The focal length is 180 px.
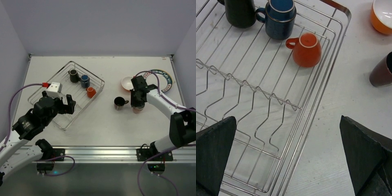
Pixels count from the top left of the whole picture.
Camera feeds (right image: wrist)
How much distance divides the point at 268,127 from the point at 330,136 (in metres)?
0.136

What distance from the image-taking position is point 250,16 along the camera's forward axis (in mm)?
381

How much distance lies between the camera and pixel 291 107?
39.2 cm

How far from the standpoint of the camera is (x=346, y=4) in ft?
1.652

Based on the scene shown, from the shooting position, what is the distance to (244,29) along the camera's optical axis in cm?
42.9

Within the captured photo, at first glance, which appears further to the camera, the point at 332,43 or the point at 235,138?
the point at 332,43

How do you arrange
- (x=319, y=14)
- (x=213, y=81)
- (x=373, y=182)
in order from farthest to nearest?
(x=319, y=14) → (x=213, y=81) → (x=373, y=182)

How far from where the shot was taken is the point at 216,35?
0.414 meters

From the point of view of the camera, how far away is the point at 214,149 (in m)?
0.108

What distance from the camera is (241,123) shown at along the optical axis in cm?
36.6

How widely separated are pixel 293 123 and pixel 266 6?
24.2 cm

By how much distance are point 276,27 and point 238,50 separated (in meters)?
0.109

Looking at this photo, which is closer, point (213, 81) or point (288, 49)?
point (213, 81)

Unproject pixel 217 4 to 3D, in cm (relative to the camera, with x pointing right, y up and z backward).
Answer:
(-19.0, 23.0, -43.8)

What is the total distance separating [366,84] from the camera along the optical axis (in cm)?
43.8

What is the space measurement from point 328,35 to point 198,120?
36.7 cm

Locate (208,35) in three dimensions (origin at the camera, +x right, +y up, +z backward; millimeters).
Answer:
(-197, 143, -408)

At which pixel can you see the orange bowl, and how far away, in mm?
(391, 14), 492 mm
